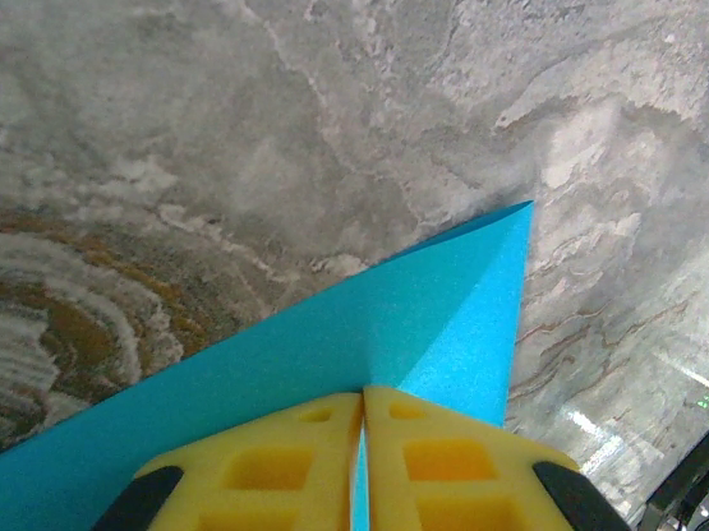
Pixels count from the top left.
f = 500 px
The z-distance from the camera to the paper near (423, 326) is 9.1 cm.
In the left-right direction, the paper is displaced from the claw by 1.3 cm right.
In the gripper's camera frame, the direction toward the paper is up.
